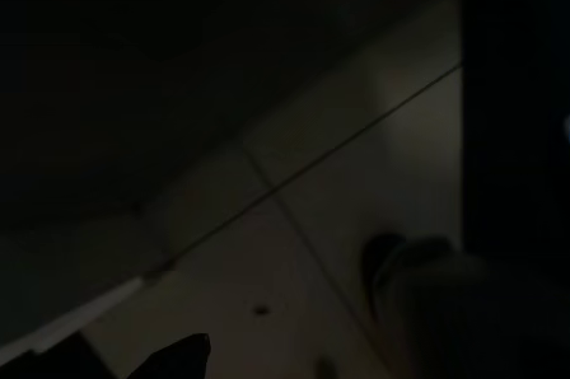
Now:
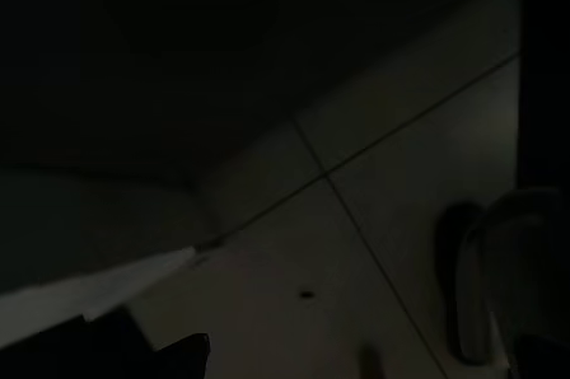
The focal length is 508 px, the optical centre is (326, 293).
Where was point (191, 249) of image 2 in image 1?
[139, 279]
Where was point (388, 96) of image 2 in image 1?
[331, 112]
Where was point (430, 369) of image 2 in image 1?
out of view
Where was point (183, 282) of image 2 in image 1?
[138, 304]
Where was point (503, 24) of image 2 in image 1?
[442, 37]
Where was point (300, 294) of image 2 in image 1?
[255, 311]
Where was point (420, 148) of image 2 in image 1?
[366, 163]
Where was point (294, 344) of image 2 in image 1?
[251, 359]
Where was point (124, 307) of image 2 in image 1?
[78, 333]
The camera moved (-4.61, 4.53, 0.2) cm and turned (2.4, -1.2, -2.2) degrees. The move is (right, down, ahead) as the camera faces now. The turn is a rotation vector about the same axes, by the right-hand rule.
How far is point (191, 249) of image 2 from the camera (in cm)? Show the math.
In image 1: (139, 279)
Lens distortion: small
With the camera's turn undone = (139, 279) rotated by (-2.4, 1.2, 2.2) degrees = (151, 293)
Shift in y = 293 - 249 = 44 px
Pixels from centre = 293 - 293 = 0 px
Depth = (focal length * move down - pixels from centre * move ahead) / shift = (508 * 4.53 - 0 * 0.2) / 44 = (2301.24 - 0) / 44 = 2301.24 / 44 = 52.3 cm
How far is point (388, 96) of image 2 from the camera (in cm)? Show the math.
In image 1: (331, 112)
Lens distortion: small
With the camera's turn undone = (331, 112) rotated by (-2.4, 1.2, 2.2) degrees = (348, 136)
Shift in x = 348 - 388 = -40 px
Pixels from centre = 348 - 326 = 22 px
Depth = (focal length * move right - pixels from centre * move ahead) / shift = (508 * (-4.61) - 22 * 0.2) / (-40) = (-2341.88 - 4.4) / (-40) = -2346.28 / (-40) = 58.7 cm
